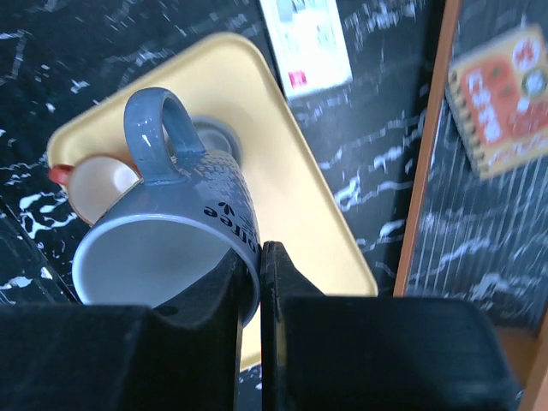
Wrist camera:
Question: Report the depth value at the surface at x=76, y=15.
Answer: About 28.2 centimetres.

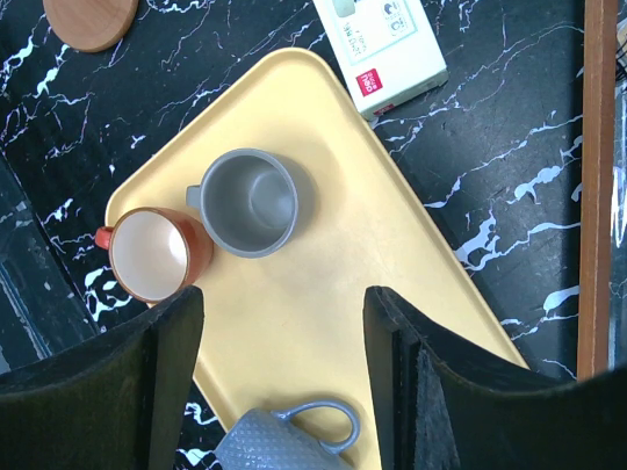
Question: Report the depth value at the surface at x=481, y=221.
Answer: About 28.7 centimetres.

